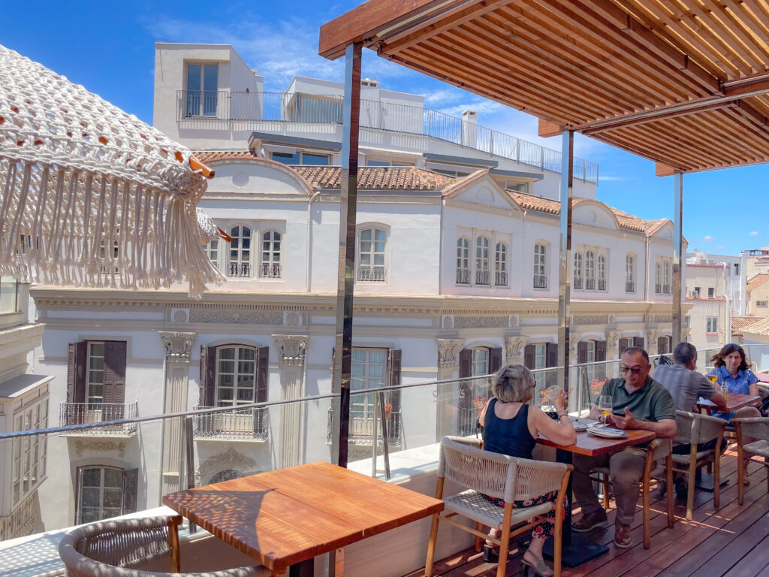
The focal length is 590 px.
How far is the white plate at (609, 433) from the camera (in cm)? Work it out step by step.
Opposite edges: (586, 429), (627, 436)
Physical size: about 26.1 cm
Apparent size = sqrt((627 - 586)^2 + (436 - 429)^2) = 42 px
Depth = focal length * physical size / apparent size = 590 * 26.1 / 42 = 366.6 cm
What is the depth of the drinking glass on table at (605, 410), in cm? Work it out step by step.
Opposite edges: (605, 394), (605, 425)
Physical size: about 24.7 cm
Apparent size = 425 - 394 = 31 px
Depth = focal length * physical size / apparent size = 590 * 24.7 / 31 = 470.1 cm
